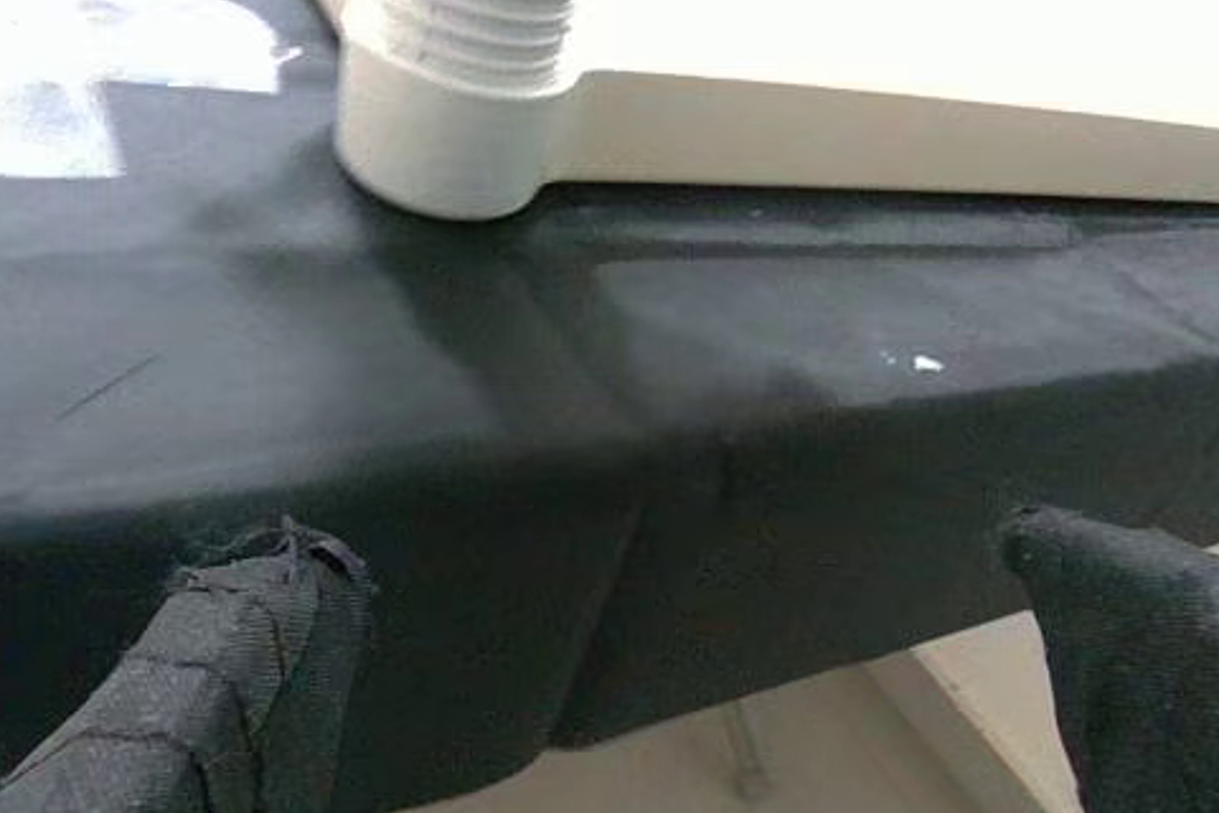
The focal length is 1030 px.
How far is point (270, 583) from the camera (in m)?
0.085
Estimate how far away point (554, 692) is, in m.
0.238
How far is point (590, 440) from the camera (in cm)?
20.0
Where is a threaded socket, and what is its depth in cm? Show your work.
Position in the image: (466, 49)
Edge pixels: (340, 30), (566, 41)
Size in the image = sqrt((566 - 340)^2 + (41 - 30)^2) = 226 px
Actual size ≈ 5.1 cm
Distance = focal length * actual size / size in the image = 1030 * 5.1 / 226 = 23.2 cm
